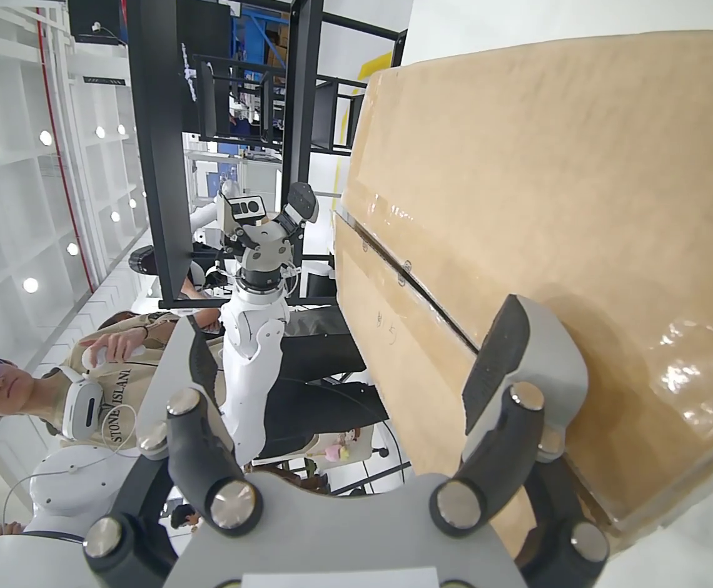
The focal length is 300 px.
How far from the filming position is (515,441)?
6.4cm

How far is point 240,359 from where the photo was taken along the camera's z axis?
0.519 meters

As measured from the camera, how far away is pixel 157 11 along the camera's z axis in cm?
58.2

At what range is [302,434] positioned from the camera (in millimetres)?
898

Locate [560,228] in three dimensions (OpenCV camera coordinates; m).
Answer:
(0.059, -0.018, 0.087)

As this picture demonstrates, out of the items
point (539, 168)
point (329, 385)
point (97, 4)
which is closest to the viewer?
point (539, 168)

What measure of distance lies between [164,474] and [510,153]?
141 mm

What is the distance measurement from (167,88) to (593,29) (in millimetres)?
851

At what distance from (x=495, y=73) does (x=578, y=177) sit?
6.1 cm

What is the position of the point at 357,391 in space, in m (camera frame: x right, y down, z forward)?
(-0.009, 0.324, 0.980)

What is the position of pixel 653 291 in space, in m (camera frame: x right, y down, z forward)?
(0.067, 0.000, 0.066)

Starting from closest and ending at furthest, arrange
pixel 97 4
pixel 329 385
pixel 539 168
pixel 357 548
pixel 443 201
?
pixel 357 548 < pixel 539 168 < pixel 443 201 < pixel 329 385 < pixel 97 4

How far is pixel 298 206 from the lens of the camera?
0.406 meters

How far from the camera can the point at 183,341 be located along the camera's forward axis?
0.096 meters

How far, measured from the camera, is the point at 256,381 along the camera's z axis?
53.9 cm

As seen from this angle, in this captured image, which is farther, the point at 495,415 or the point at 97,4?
the point at 97,4

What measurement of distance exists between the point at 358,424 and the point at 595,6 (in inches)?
39.66

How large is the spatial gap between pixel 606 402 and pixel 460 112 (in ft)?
0.398

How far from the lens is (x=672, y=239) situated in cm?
6.2

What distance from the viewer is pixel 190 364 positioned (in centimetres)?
8.8

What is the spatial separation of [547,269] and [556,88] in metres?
0.056

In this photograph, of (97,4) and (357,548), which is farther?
(97,4)

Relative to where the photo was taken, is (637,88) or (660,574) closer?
(637,88)
